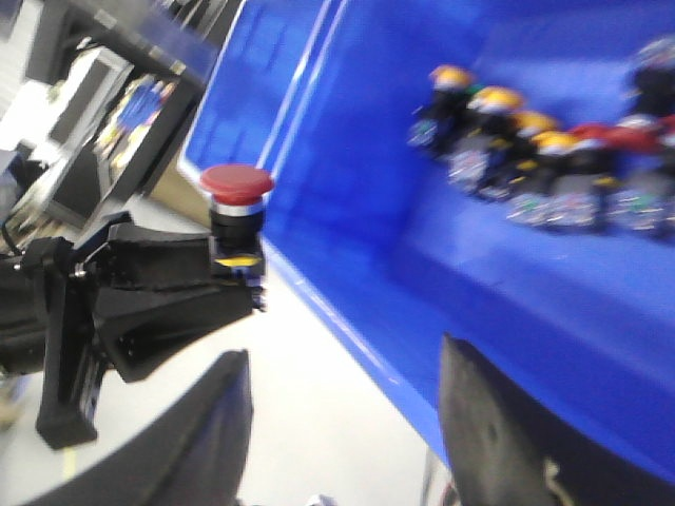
With the gripper at the image centre, which of its sides is less likely to bump the red button at (235, 183), right or left?
right
If the robot shifts sideways to the camera's right, does it go away from or toward the red button at (235, 183)?
away from
